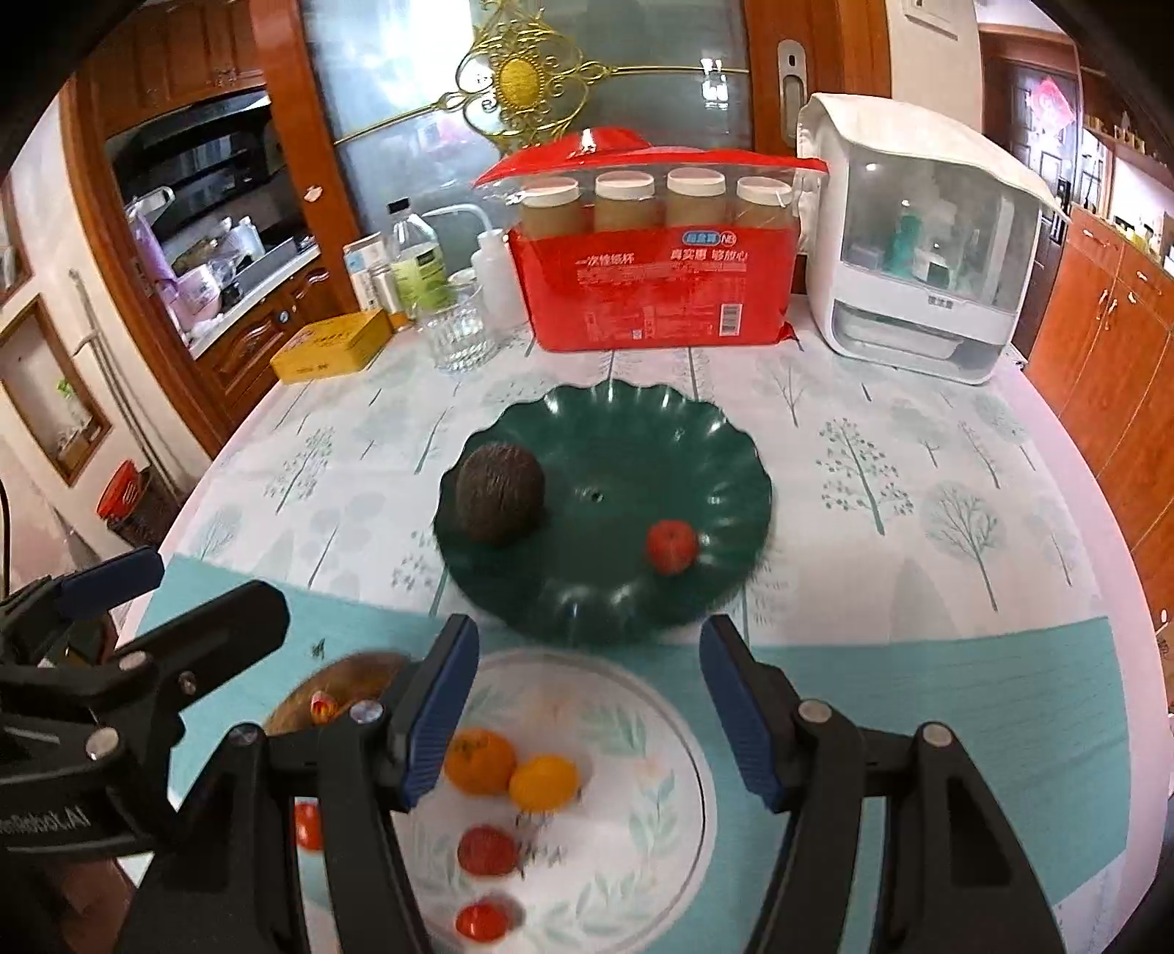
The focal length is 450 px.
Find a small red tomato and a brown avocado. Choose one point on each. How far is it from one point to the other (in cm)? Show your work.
Small red tomato: pixel (670, 545), depth ≈ 27.1 cm
Brown avocado: pixel (500, 494), depth ≈ 29.0 cm
Gap in the image plane ≈ 11.3 cm
Depth gap = 29.0 - 27.1 = 1.9 cm
Total distance = √(gap in the image plane² + depth gap²) = √(11.3² + 1.9²) = 11.5 cm
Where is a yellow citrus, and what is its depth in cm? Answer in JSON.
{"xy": [544, 782], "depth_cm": 19.3}
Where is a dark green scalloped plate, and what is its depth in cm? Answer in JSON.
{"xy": [661, 441], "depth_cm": 36.0}
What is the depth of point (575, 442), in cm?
37.3
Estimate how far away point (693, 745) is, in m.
0.220
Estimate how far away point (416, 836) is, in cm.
19.5
